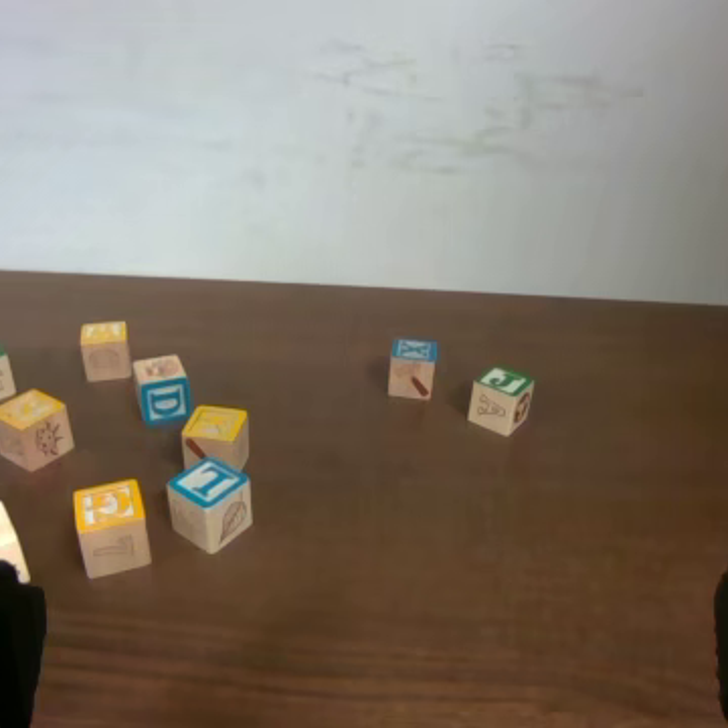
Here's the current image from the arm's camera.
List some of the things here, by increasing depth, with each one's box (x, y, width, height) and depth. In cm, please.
1. wooden alphabet block: [73, 479, 79, 99], 30.5 cm
2. wooden alphabet block: [168, 459, 85, 95], 31.7 cm
3. wooden alphabet block: [182, 406, 67, 65], 36.7 cm
4. wooden alphabet block: [133, 356, 61, 69], 41.9 cm
5. wooden alphabet block: [469, 368, 65, 69], 42.5 cm
6. wooden alphabet block: [388, 340, 51, 60], 45.5 cm
7. wooden alphabet block: [81, 322, 50, 60], 45.7 cm

